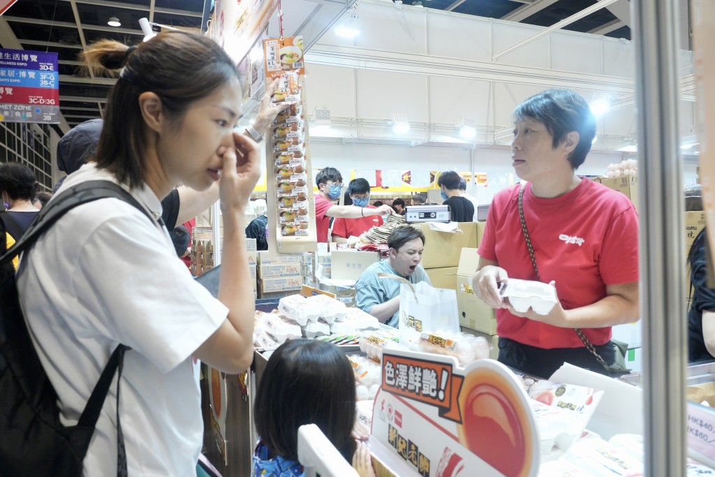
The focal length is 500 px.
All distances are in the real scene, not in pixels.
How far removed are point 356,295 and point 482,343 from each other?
6.45 ft

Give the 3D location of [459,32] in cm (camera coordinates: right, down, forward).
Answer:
(202, -407, 980)

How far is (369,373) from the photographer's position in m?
1.76

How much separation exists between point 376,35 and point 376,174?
3029mm

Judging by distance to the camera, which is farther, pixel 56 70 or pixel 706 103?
pixel 56 70

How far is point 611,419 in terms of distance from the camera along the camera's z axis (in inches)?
43.8

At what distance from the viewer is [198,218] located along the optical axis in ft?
12.6

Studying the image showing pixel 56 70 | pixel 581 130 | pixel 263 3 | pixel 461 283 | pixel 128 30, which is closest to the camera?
pixel 581 130

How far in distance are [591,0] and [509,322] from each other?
10918 mm

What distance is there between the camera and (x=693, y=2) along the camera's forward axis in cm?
46

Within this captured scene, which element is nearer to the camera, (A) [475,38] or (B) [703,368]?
(B) [703,368]

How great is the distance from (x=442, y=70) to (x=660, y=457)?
8501 mm

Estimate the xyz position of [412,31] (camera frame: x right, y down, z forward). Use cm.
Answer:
(104, -391, 938)

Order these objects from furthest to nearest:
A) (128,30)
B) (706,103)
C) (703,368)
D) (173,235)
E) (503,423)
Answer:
(128,30)
(173,235)
(703,368)
(503,423)
(706,103)

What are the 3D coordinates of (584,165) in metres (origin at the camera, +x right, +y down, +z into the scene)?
(5.51, -1.76, 12.02)

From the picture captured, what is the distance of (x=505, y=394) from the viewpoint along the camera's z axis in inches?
29.9

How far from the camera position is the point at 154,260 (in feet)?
2.68

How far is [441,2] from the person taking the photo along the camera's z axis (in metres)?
10.4

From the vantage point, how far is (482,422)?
0.82m

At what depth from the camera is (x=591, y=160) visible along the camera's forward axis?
12.4 meters

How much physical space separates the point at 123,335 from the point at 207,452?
3016 mm

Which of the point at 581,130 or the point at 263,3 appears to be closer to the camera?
the point at 581,130

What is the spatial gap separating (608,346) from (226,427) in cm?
208
